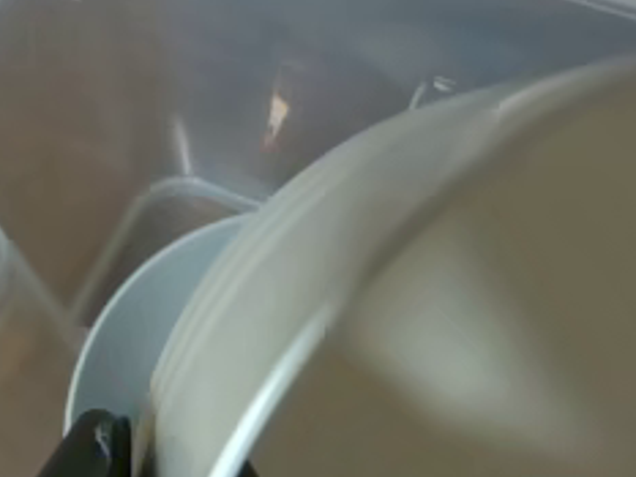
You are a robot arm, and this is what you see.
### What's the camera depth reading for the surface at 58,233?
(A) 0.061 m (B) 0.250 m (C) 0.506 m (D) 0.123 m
B

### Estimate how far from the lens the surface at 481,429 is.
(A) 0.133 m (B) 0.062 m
A

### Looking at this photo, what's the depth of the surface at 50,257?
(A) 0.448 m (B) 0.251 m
B

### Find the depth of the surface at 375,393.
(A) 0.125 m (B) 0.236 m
A

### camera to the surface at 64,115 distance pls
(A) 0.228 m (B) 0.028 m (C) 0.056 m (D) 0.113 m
A

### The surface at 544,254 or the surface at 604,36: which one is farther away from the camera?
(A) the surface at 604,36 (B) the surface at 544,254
A

